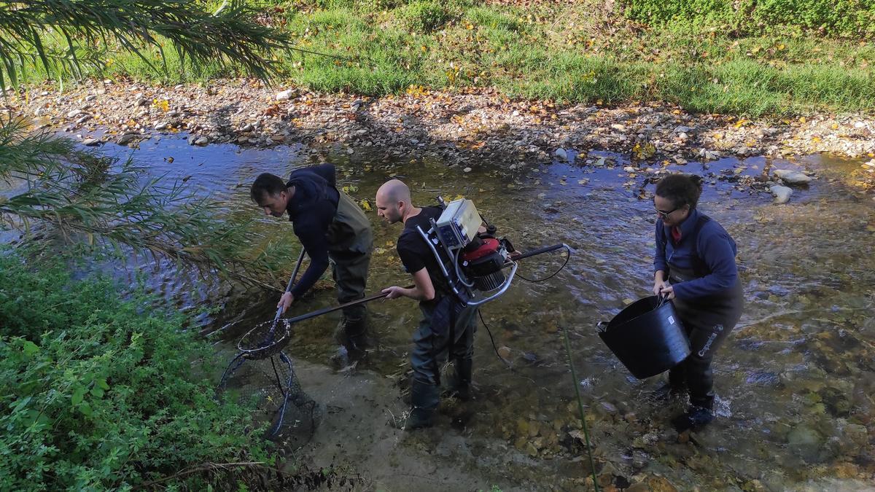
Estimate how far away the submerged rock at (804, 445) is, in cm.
345.3
